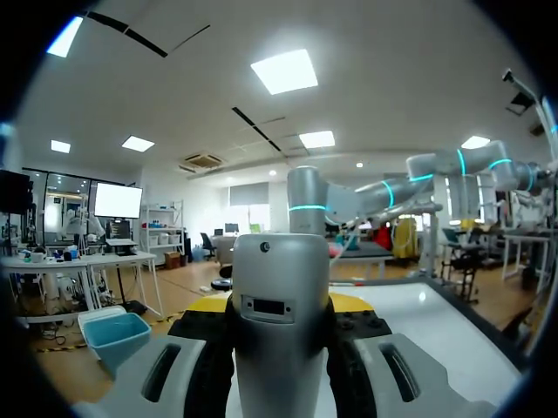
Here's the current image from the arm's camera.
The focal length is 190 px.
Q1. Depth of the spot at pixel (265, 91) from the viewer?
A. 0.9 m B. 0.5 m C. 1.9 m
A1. C. 1.9 m

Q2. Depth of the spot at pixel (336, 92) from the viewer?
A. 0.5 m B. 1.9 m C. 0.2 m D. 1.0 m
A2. B. 1.9 m

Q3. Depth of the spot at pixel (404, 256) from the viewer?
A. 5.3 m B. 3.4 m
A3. B. 3.4 m

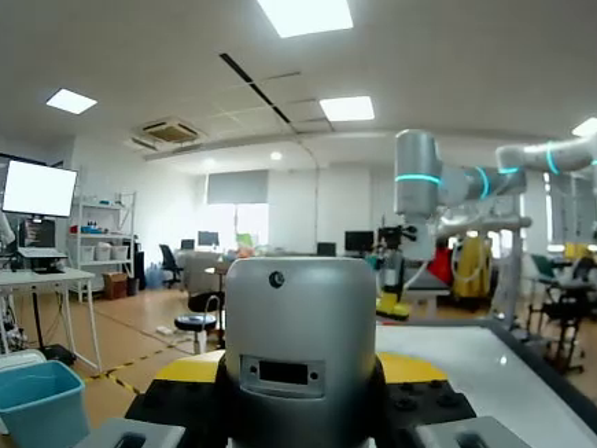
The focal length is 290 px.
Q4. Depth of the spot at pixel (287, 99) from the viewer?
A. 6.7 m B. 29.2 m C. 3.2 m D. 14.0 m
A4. C. 3.2 m

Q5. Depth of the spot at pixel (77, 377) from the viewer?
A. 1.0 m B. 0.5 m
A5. A. 1.0 m

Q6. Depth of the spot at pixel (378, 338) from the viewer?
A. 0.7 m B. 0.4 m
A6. A. 0.7 m

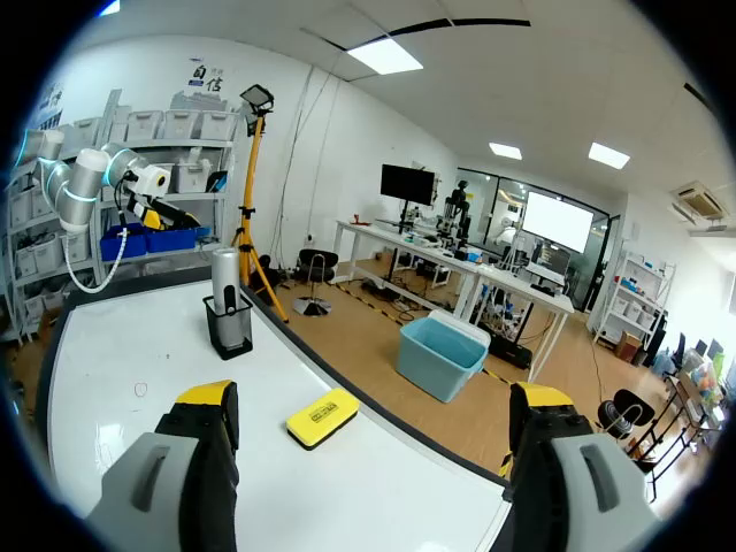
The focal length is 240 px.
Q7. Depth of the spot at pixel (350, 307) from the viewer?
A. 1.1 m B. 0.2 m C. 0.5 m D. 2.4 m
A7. D. 2.4 m

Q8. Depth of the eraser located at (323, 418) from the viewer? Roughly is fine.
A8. 0.3 m.

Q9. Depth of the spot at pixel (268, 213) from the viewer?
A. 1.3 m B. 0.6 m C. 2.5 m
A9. C. 2.5 m

